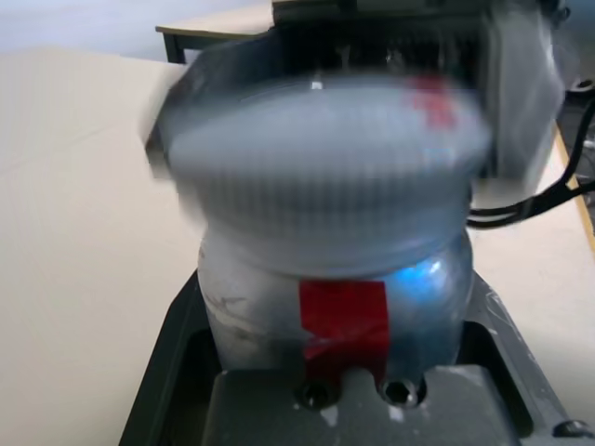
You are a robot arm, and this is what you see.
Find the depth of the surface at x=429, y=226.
It's roughly 6.7 centimeters from the lens.
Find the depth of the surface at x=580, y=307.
It's roughly 27.4 centimeters from the lens.
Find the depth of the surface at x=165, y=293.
It's roughly 25.8 centimeters from the lens.
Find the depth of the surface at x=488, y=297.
It's roughly 8.5 centimeters from the lens.
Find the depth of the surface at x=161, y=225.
It's roughly 32.1 centimeters from the lens.
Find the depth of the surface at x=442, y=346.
It's roughly 7.4 centimeters from the lens.
